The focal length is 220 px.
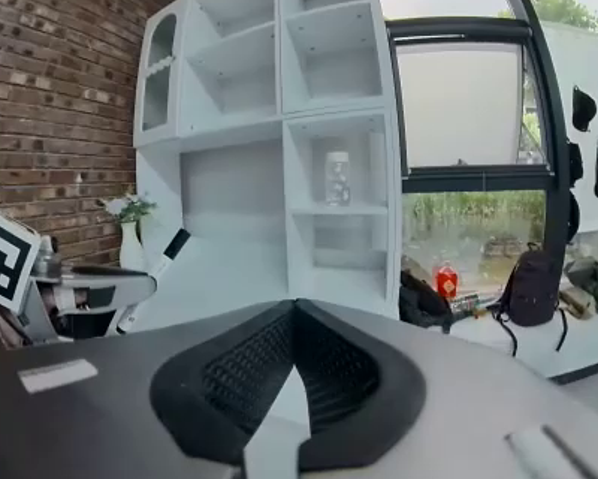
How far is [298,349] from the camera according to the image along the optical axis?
0.370 feet

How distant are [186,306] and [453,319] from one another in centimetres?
113.4

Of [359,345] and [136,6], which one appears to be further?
[136,6]

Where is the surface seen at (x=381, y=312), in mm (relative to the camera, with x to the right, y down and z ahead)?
(199, 181, 538)

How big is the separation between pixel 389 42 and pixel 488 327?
149.2 cm

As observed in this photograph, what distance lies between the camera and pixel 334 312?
0.342ft

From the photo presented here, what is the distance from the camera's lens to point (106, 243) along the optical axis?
2.727ft

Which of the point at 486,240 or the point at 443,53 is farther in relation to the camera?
the point at 486,240

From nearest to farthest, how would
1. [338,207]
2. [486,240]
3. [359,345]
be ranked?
[359,345], [338,207], [486,240]

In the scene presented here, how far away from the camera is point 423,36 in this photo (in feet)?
2.628

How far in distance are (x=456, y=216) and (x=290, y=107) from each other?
111.0 cm

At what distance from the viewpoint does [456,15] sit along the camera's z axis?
0.707 meters

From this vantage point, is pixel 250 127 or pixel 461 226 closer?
pixel 250 127

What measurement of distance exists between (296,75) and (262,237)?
2.226ft

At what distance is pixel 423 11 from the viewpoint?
2.482 feet

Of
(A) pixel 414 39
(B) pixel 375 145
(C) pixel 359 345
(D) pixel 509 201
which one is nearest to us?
(C) pixel 359 345

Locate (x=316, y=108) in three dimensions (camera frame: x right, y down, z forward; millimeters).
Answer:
(45, -330, 509)

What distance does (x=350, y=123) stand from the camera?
0.547 metres

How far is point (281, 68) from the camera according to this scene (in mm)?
507

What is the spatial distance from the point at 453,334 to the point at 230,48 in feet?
4.872

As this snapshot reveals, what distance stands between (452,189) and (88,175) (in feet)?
5.372

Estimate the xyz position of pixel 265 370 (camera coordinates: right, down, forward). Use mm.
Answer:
(-15, 59, 97)

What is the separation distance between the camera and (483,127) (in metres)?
0.899
